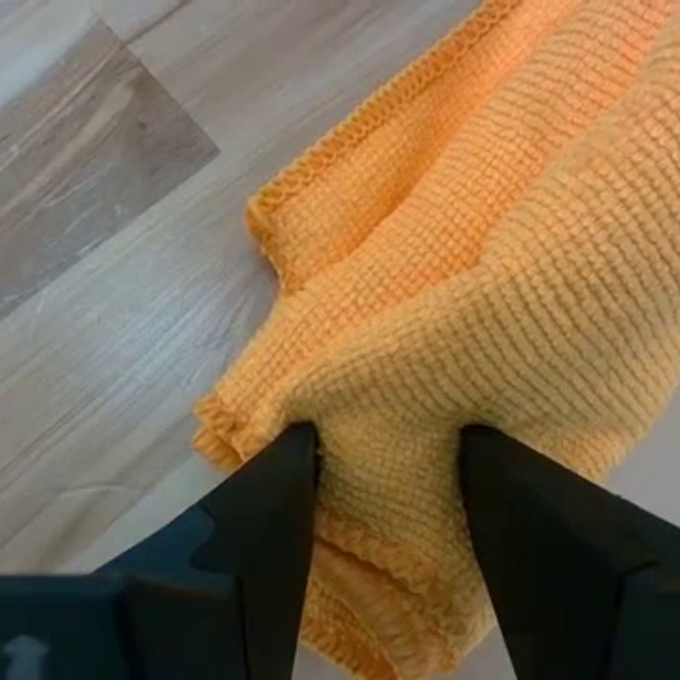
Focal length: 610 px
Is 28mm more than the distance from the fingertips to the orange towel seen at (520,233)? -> no
